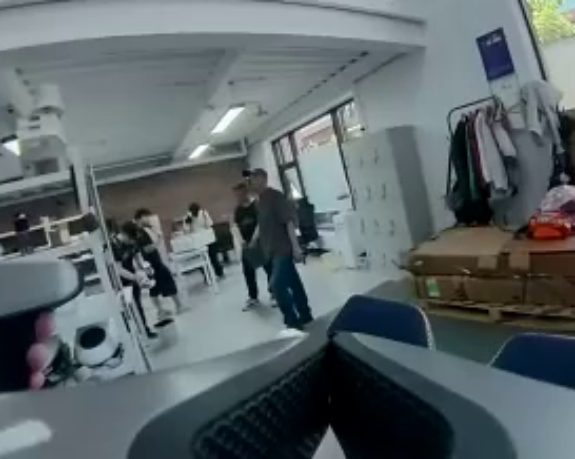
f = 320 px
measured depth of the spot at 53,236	1.79 m
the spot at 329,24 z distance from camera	2.20 m
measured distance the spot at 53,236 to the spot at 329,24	2.47 m
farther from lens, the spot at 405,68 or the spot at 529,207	The spot at 405,68
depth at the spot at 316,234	5.66 m
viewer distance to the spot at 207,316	3.98 m
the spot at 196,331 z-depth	3.58 m
